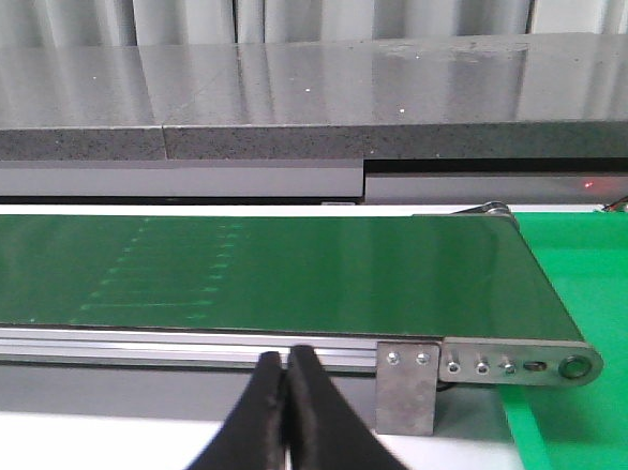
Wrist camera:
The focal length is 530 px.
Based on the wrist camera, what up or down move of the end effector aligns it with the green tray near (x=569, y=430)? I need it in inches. down by 5.5in
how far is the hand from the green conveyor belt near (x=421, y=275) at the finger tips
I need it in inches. ~9.5in
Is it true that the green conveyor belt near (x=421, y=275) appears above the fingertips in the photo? yes
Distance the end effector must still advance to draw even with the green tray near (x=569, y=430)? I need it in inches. ~6.2in
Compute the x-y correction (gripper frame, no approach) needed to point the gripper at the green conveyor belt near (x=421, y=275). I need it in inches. right by 3.4in and down by 2.7in
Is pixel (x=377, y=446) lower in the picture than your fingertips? yes
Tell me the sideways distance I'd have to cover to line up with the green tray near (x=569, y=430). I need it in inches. right by 6.5in
